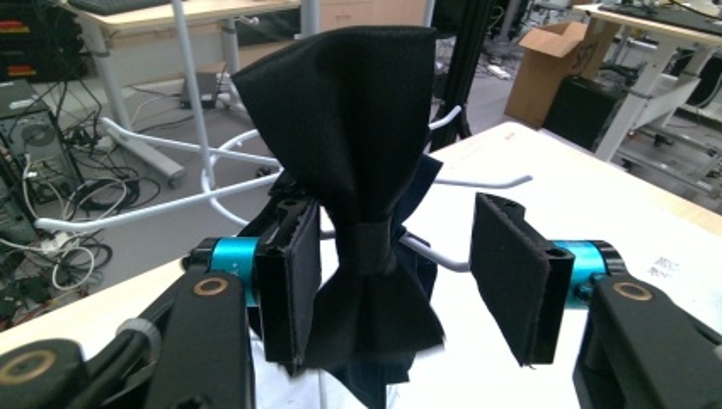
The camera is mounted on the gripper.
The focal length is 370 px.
Q: how far away is the surface at (601,183) from the camera in this shot
Tell me briefly.
A: The camera is 599 millimeters from the surface at (601,183).
Q: I'm wondering how far the surface at (601,183) is from the surface at (351,343). Tell me briefly.
A: My estimate is 632 millimeters.
Q: Which is farther from the spot the photo was taken from, the surface at (63,196) or the surface at (520,249)? Tell me briefly.
A: The surface at (63,196), by depth.
Q: How much extra depth does the surface at (143,251) have over the surface at (351,343)? Tell me briefly.
A: By about 1142 millimeters.
Q: Camera-to-surface at (85,172) range? Tell me briefly.
A: Somewhere near 1480 millimeters.
Q: How far away does the surface at (147,295) sit from the point where this was shot? Tell me briefly.
A: Approximately 371 millimeters.
